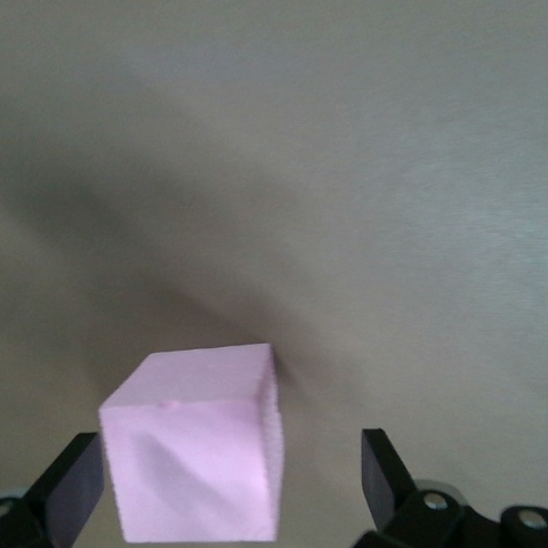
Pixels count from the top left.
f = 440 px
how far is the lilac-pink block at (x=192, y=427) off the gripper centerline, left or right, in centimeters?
Around 1.5 centimeters to the left.
